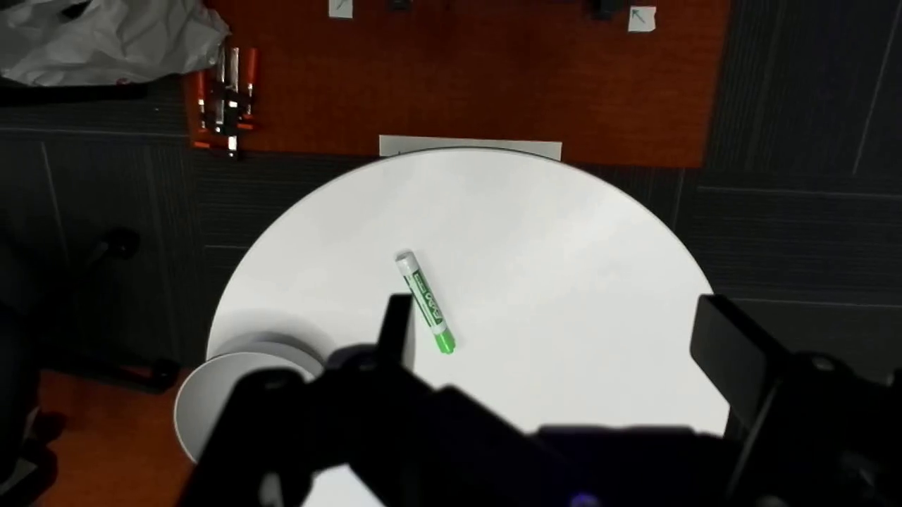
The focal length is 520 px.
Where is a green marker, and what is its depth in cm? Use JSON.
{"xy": [409, 266], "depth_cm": 53.4}
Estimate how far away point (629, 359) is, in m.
0.583
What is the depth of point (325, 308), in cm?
56.0
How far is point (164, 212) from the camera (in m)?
1.304
